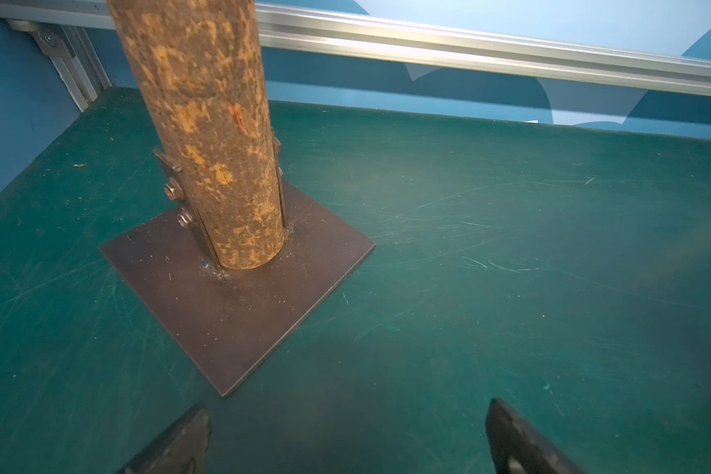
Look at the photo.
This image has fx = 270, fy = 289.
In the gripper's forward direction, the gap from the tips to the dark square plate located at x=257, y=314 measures 7.4 centimeters.
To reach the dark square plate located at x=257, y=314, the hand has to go left.
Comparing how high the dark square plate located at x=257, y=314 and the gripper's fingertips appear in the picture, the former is higher.
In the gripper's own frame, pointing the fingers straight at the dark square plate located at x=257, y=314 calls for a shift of 5.8 centimeters left and 2.9 centimeters down.
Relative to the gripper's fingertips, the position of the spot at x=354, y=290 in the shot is higher.
